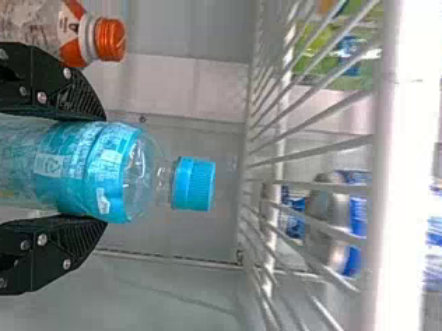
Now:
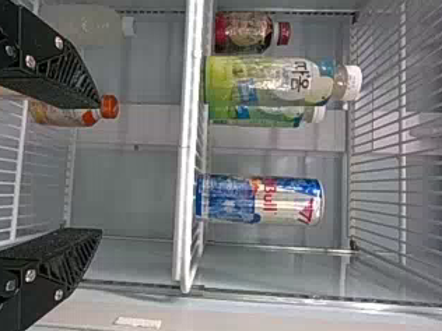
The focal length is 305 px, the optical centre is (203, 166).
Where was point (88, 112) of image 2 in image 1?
[73, 42]
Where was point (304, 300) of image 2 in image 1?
out of view
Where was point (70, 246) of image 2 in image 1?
on the gripper
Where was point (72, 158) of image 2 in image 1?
hidden
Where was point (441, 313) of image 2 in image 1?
out of view
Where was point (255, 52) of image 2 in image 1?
out of view
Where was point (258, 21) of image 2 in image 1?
out of view
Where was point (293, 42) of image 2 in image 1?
out of view
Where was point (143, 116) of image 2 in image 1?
[156, 73]
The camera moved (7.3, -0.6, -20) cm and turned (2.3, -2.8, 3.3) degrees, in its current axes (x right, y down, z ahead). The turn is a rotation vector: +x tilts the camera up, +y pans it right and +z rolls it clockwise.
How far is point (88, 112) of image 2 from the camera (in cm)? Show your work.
In image 1: (73, 42)
Lens distortion: small
With the camera's turn undone = (73, 42) rotated by (-2.3, 2.8, -3.3) degrees = (86, 65)
Disparity in y = 65 - 112 = -47 px
Pixels from centre = 65 - 166 = -101 px
Depth = (focal length * move down - pixels from centre * move ahead) / disparity = (305 * (-0.6) - (-101) * (-20)) / (-47) = (-183 - 2020) / (-47) = -2203 / (-47) = 46.9 cm
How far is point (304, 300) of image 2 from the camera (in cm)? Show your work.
In image 1: out of view, so can't triangulate
Depth by eye ≈ 28.8 cm
